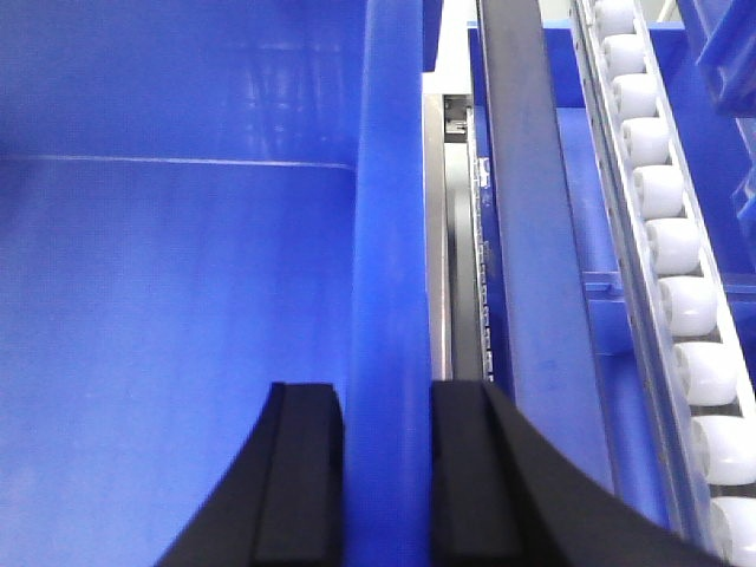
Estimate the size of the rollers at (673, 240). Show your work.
True size: about 3.0 cm
Edge pixels: (671, 219), (678, 274)
Apparent size = sqrt((678 - 671)^2 + (274 - 219)^2) = 55 px
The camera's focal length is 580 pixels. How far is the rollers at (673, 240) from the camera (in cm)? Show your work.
Distance = focal length * true size / apparent size = 580 * 3.0 / 55 = 31.6 cm
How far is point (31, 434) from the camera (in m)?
0.279
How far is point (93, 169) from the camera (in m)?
0.316
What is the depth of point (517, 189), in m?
0.304
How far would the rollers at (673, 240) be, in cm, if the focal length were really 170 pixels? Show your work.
Distance = focal length * true size / apparent size = 170 * 3.0 / 55 = 9.3 cm
